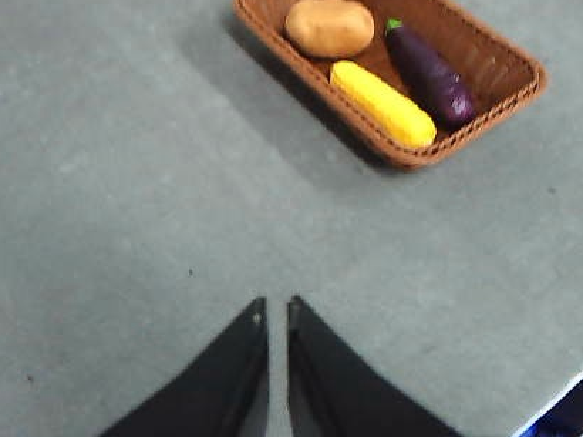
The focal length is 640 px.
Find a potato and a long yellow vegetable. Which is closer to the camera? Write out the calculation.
Potato: at (327, 26), depth ≈ 67.0 cm
Long yellow vegetable: at (380, 101), depth ≈ 59.6 cm
Comparison: 59.6 < 67.0
Answer: long yellow vegetable
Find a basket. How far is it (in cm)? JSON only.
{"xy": [477, 125], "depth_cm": 57.6}
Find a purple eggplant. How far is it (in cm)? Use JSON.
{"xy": [430, 76], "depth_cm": 64.7}
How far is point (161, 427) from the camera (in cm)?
8.1
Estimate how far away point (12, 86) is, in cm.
67.0
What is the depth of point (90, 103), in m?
0.659
